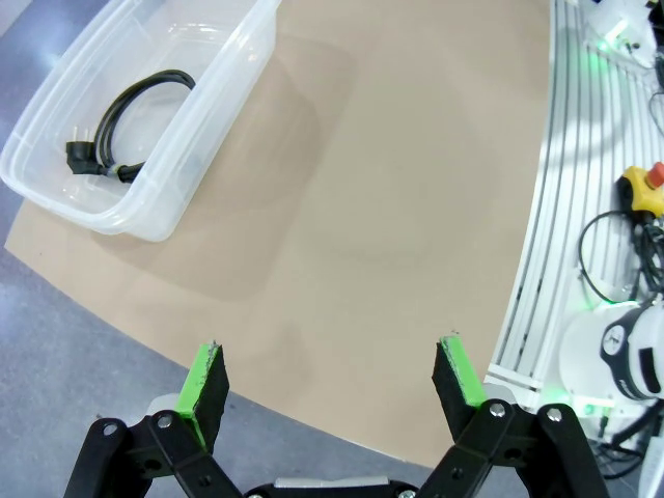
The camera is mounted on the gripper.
depth of the surface at (577, 132)
(in cm) Reply in plain English.
The surface at (577, 132) lies at roughly 57.3 centimetres from the camera.

is the surface at (17, 384) behind the surface at (324, 409) depth-wise
(yes/no)
Yes

Let me know the depth of the surface at (189, 98). (in cm) Reply in plain English.
Seen from the camera, the surface at (189, 98) lies at a depth of 27.9 centimetres.

Find which of the surface at (301, 313) and the surface at (40, 319) lies farther from the camera. Reply in plain English.
Of the pair the surface at (301, 313) and the surface at (40, 319), the one farther out is the surface at (40, 319).

how far is it the surface at (189, 98) to the surface at (301, 313)
(in cm) Reply in plain English.
The distance from the surface at (189, 98) to the surface at (301, 313) is 21.7 centimetres.

depth from camera for the surface at (227, 260)
(in cm) Reply in plain English.
The camera sees the surface at (227, 260) at a depth of 36.1 centimetres.

